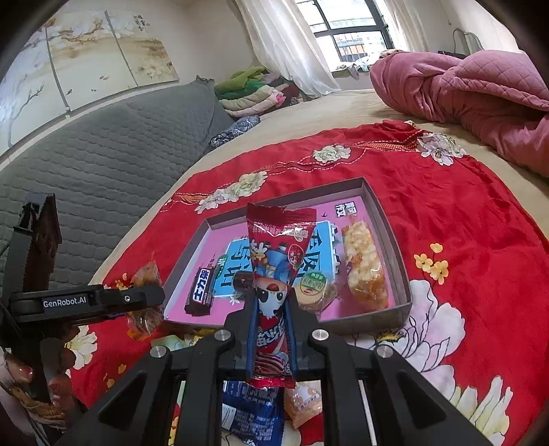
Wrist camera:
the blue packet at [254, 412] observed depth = 122 mm.
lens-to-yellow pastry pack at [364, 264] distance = 159 mm.
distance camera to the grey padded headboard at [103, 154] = 601 mm.
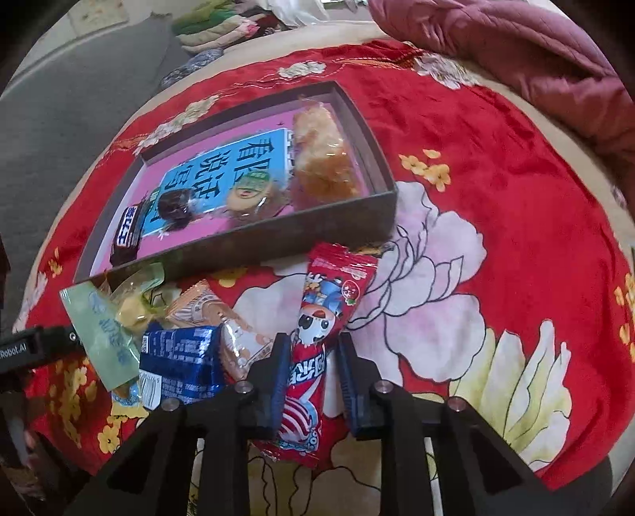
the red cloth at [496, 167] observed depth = 161 mm.
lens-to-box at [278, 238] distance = 139 mm.
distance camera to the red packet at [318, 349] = 106 mm.
